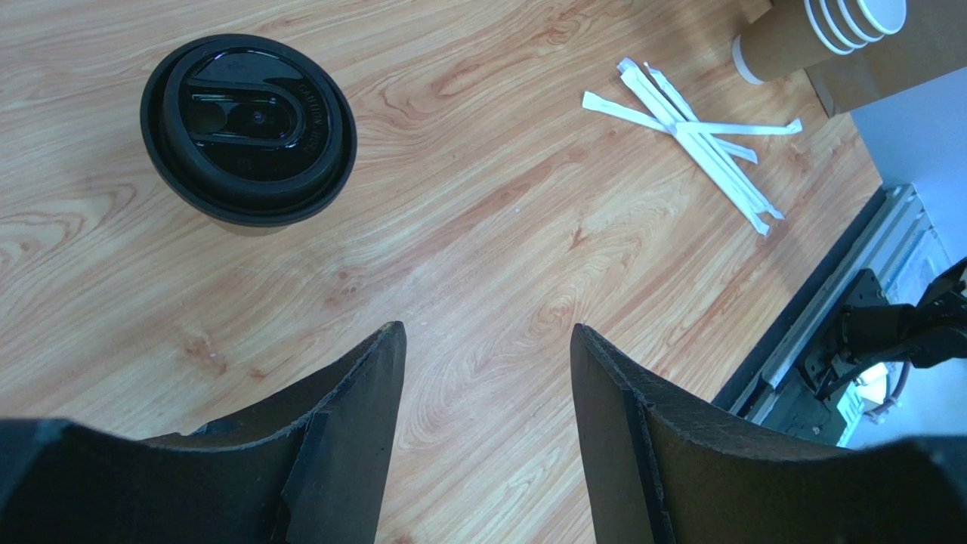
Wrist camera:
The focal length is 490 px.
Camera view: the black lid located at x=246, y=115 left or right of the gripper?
left
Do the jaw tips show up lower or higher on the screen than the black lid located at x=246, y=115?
lower
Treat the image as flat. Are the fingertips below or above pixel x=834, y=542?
above
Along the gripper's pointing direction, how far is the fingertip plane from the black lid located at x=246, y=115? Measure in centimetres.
11
